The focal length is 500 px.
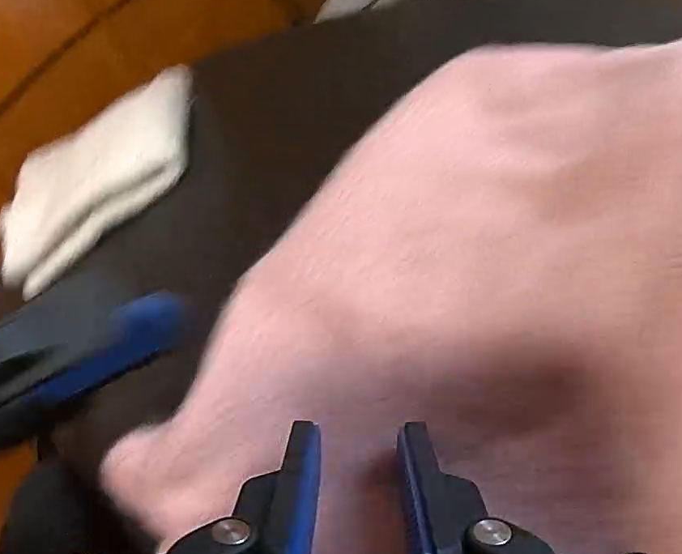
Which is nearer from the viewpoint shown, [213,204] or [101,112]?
[213,204]

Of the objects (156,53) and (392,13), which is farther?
(156,53)

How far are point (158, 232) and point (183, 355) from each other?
16.6cm

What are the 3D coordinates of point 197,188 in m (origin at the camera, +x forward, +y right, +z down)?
(0.447, -0.133, -0.083)

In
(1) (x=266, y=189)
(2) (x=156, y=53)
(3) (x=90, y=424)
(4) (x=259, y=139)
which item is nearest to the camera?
(3) (x=90, y=424)

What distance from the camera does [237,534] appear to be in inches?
2.81

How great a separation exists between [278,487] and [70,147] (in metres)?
0.608

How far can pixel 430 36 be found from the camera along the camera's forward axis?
1.451 ft

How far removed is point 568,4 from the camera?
0.379 meters

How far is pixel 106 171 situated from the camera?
482 millimetres

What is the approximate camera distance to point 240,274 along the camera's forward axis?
331 mm

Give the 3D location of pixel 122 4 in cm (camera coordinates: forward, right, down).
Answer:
(89.2, -46.9, -59.2)

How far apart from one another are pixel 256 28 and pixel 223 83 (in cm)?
62.4

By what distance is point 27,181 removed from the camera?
21.63 inches

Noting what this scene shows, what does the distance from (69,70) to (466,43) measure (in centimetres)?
82.8

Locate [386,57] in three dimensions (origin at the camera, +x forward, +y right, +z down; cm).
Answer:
(44.8, 4.3, -21.1)

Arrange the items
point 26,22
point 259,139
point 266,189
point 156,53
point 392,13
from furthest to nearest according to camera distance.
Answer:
point 156,53, point 26,22, point 392,13, point 259,139, point 266,189

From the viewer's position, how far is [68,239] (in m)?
0.483

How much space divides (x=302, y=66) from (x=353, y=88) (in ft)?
0.417

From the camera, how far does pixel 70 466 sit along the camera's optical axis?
0.922 feet

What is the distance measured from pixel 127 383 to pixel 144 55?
2.948 feet

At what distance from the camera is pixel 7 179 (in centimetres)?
81.1

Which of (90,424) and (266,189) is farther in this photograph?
(266,189)
